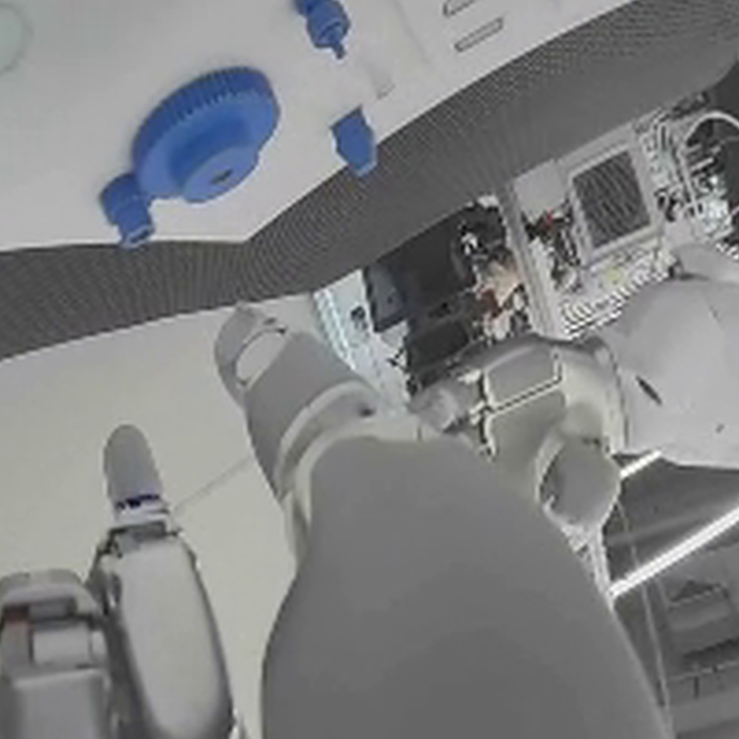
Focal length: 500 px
What distance is point (297, 149) from the camera at (inches)?
11.1
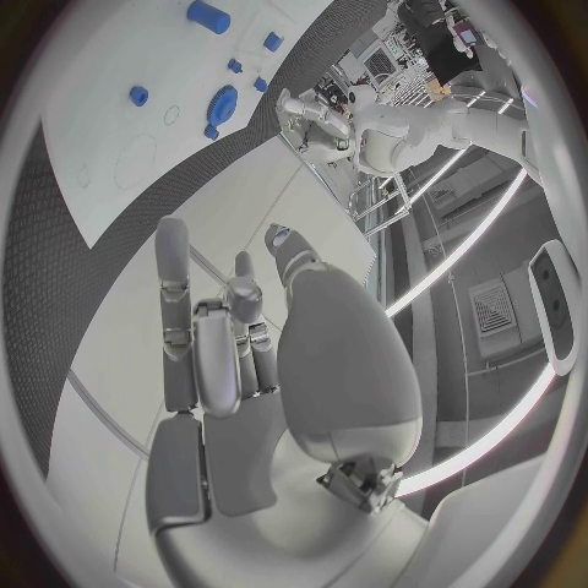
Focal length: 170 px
What distance is point (249, 134) from the camera at (inches)?
16.2
